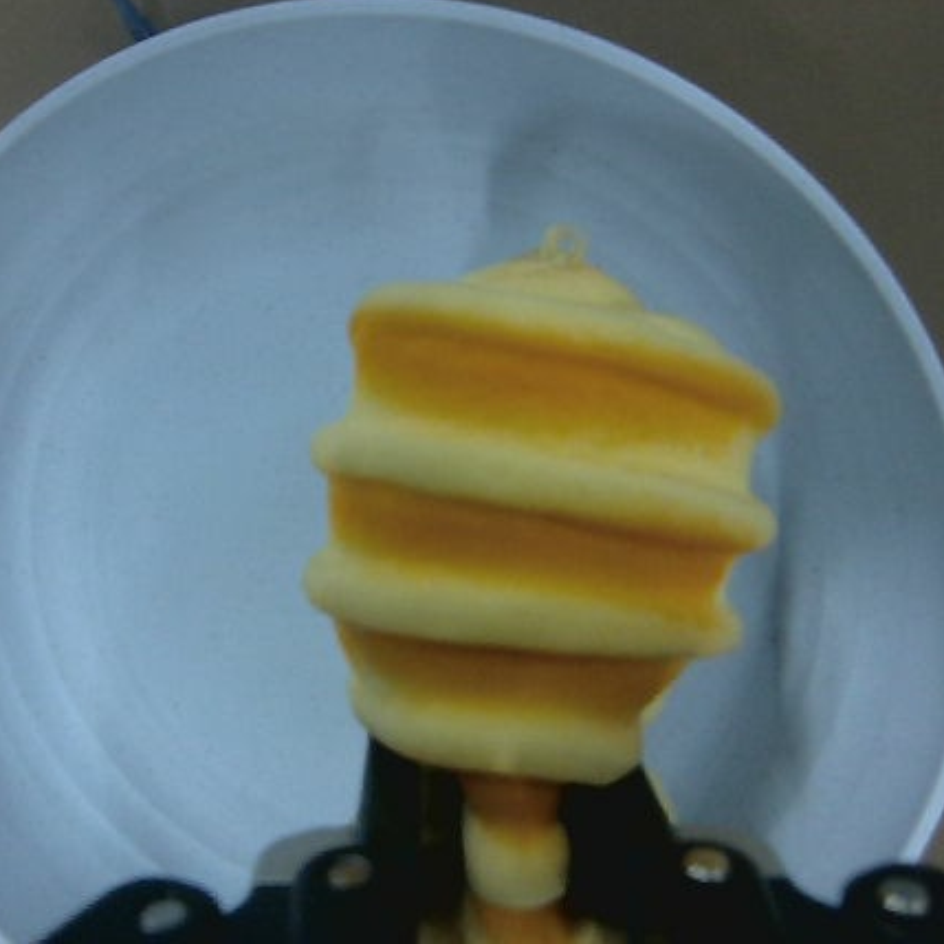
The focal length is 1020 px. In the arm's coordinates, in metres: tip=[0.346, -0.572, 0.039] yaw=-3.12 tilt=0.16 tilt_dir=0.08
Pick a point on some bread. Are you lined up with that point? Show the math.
Bread: at (535, 527)
Where the gripper would land: (498, 791)
Error right in the picture: about 0.008 m
Error up in the picture: about 0.050 m
Picture right, in the arm's axes = (cos(yaw), sin(yaw)) = (cos(-3.12), sin(-3.12)) = (-1.000, -0.022)
Picture up, in the arm's axes = (-sin(yaw), cos(yaw)) = (0.022, -1.000)
Move = error right * picture right + error up * picture up = 0.008 * (-1.000, -0.022) + 0.050 * (0.022, -1.000) = (-0.007, -0.050) m
Target = tip + move = (0.346, -0.572) + (-0.007, -0.050) = (0.339, -0.622) m
Length of the move = sqrt((-0.007)^2 + (-0.050)^2) = 0.050 m
Lined up (within 0.02 m)? 0.050 >= 0.02, so no
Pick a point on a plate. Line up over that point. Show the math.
Plate: at (89, 485)
Where the gripper would land: (498, 791)
Error right in the picture: about -0.083 m
Error up in the picture: about 0.043 m
Picture right, in the arm's axes = (cos(yaw), sin(yaw)) = (cos(-3.12), sin(-3.12)) = (-1.000, -0.022)
Picture up, in the arm's axes = (-sin(yaw), cos(yaw)) = (0.022, -1.000)
Move = error right * picture right + error up * picture up = -0.083 * (-1.000, -0.022) + 0.043 * (0.022, -1.000) = (0.084, -0.041) m
Target = tip + move = (0.346, -0.572) + (0.084, -0.041) = (0.430, -0.613) m
Length of the move = sqrt(0.084^2 + (-0.041)^2) = 0.093 m
Lined up before the move (within 0.02 m)? 0.093 >= 0.02, so no
